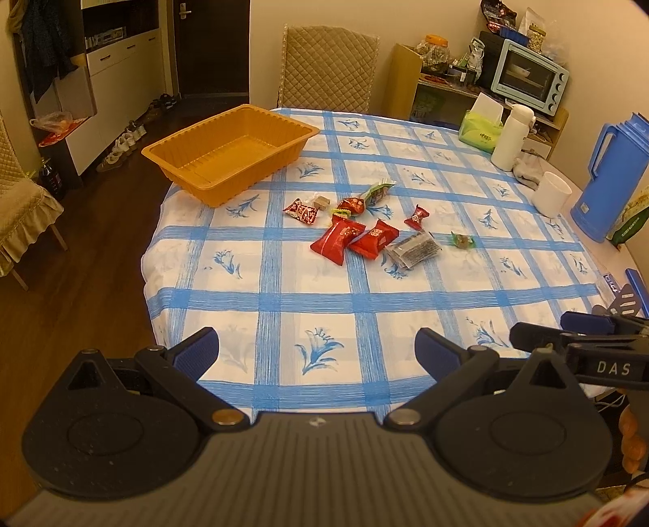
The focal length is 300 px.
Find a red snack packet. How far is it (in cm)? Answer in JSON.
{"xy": [343, 231], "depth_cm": 40.9}
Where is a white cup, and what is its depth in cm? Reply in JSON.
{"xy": [553, 191], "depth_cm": 51.2}
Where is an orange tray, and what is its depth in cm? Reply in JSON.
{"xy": [226, 152], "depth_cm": 58.0}
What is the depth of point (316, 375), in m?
0.30
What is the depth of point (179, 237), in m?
0.42
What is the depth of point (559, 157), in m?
1.17
